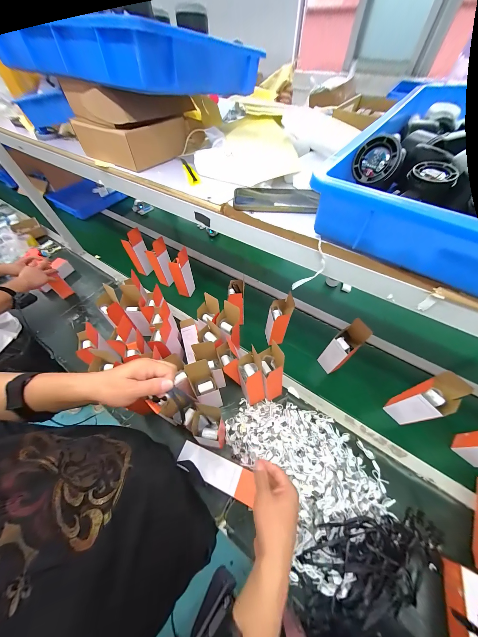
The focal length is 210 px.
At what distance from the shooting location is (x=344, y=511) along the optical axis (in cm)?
50.2

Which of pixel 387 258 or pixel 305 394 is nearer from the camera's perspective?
pixel 387 258

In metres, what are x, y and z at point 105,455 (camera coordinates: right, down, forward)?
(-0.188, 0.193, 0.291)

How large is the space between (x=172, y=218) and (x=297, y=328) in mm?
1086

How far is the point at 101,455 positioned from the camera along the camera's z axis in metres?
0.286

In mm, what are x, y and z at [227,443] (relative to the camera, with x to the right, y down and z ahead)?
(-36, 375, 620)

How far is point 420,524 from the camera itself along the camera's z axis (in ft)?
1.697

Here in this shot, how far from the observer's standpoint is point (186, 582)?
1.341 feet

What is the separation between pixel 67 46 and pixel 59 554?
0.739 meters

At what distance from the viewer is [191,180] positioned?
427 mm

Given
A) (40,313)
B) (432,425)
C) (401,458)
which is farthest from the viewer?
(40,313)

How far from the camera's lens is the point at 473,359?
904 millimetres

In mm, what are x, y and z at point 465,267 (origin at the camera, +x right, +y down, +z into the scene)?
(240, -54, 219)

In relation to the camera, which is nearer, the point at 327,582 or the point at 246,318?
the point at 327,582

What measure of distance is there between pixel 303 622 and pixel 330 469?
0.288 metres

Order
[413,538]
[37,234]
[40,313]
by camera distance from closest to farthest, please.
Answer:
[413,538], [40,313], [37,234]

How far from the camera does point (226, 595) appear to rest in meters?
0.282

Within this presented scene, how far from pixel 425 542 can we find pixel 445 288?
651mm

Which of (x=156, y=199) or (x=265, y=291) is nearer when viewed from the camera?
(x=156, y=199)

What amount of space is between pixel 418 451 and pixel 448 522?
0.615 ft

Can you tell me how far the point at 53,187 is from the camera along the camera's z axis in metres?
1.422

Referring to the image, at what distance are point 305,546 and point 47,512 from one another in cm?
55.9

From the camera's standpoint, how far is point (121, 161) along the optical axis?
1.599ft
